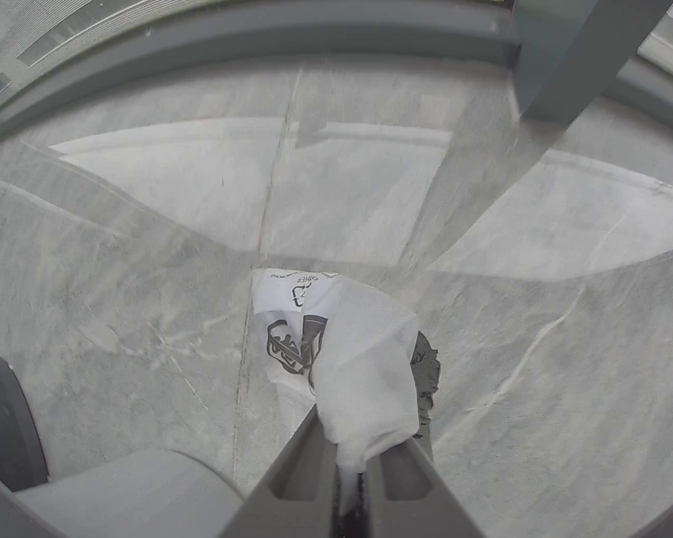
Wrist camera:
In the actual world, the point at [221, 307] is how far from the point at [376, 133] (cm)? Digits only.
38
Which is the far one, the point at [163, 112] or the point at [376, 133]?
point at [163, 112]
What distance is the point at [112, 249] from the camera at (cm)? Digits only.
46
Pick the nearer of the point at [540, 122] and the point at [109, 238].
point at [540, 122]
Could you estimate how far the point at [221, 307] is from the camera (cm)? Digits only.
41
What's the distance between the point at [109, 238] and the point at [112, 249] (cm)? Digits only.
3
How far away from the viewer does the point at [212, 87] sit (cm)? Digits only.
49
